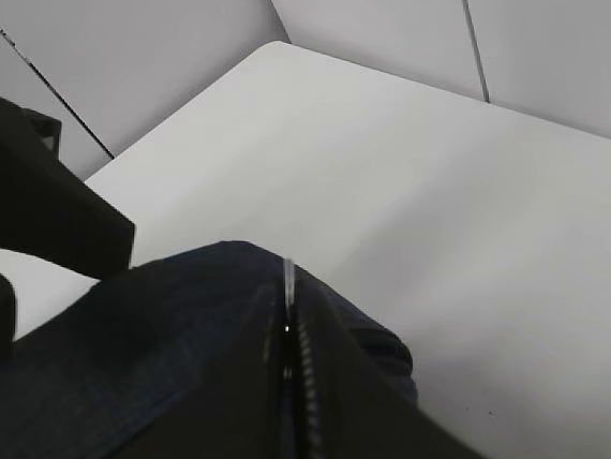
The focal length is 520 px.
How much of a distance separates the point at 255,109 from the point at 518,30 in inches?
13.63

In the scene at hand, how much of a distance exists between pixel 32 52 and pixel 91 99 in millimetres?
90

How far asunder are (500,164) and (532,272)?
10.6cm

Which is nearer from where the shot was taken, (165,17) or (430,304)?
(430,304)

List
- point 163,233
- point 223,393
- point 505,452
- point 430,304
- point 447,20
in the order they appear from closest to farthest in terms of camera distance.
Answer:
point 223,393 → point 505,452 → point 430,304 → point 447,20 → point 163,233

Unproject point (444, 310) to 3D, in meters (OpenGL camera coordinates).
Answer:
(0.090, -0.052, -0.346)

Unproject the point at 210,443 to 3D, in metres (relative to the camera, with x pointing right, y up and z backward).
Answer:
(-0.011, -0.026, -0.065)

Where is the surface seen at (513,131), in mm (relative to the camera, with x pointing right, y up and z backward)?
(167, 79, -425)

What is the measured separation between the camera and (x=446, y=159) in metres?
0.44

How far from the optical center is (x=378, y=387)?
79 millimetres

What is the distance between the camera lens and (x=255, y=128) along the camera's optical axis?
24.40 inches

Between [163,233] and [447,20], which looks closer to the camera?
[447,20]

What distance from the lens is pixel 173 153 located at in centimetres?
67.3

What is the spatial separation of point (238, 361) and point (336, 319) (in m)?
0.02

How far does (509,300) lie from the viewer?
13.00 inches

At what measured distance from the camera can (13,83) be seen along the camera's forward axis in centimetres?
64.5

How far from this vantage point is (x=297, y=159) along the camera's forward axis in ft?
1.77

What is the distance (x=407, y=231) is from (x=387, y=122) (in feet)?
0.49

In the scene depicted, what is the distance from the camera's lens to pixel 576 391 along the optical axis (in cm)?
28.1

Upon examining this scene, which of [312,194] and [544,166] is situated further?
[312,194]

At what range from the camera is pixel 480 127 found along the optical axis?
17.59 inches

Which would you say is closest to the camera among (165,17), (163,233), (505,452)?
(505,452)

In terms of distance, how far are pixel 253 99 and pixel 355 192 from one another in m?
0.28
